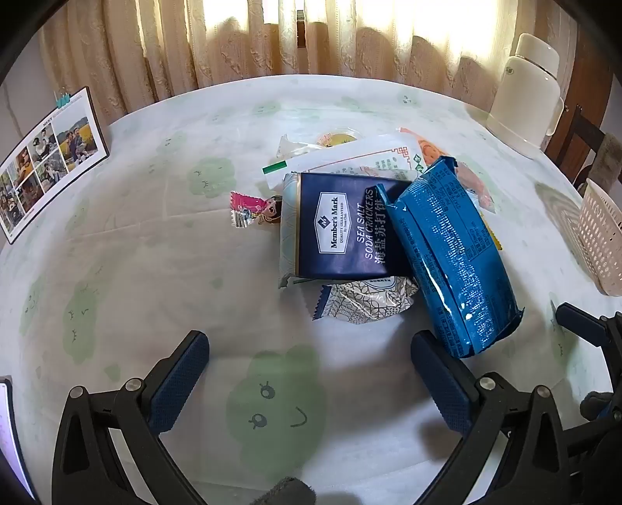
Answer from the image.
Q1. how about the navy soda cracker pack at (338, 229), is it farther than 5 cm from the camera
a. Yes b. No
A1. a.

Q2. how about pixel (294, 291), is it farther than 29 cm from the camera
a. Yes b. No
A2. b.

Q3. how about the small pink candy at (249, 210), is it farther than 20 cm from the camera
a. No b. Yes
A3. a.

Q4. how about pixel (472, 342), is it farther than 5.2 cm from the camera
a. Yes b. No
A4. a.

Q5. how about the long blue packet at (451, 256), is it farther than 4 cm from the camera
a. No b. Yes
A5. b.

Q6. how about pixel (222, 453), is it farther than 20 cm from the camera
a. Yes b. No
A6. b.

